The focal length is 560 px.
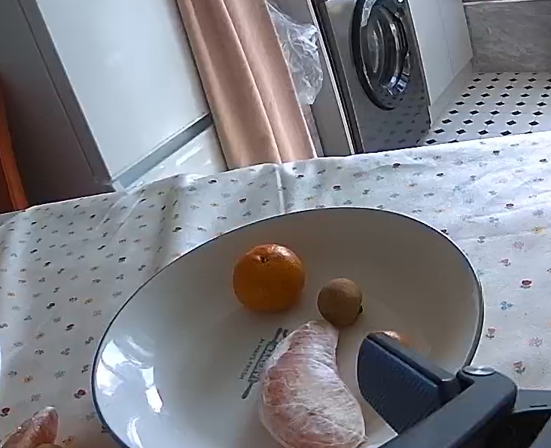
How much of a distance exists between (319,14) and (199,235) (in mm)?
1302

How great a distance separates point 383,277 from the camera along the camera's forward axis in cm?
32.0

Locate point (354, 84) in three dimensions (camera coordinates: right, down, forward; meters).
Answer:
(0.253, -0.428, 1.707)

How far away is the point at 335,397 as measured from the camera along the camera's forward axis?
247 millimetres

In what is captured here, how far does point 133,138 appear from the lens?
43.55 inches

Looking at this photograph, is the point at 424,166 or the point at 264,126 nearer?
the point at 424,166

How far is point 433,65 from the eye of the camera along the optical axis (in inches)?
85.64

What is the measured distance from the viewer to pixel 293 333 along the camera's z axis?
0.293 m

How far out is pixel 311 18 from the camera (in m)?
1.554

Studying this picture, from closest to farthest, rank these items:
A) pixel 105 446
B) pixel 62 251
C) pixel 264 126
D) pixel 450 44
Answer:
pixel 105 446, pixel 62 251, pixel 264 126, pixel 450 44

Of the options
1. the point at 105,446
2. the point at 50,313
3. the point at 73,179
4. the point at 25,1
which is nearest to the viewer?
the point at 105,446

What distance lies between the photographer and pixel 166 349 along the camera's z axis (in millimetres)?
317

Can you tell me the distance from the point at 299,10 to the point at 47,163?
33.42 inches

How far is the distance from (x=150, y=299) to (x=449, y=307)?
176mm

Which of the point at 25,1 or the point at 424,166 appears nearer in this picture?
the point at 424,166

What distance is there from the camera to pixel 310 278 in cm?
34.4

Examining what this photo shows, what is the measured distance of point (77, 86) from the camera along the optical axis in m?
0.985

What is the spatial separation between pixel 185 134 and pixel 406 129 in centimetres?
103.1

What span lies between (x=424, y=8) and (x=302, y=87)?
0.932 metres

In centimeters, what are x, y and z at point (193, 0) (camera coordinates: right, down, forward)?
(-17.2, -49.8, 117.3)

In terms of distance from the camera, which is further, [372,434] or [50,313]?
[50,313]

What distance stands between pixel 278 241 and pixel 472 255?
0.125 m

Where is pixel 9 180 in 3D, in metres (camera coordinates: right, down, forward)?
(-0.520, -0.085, 1.015)
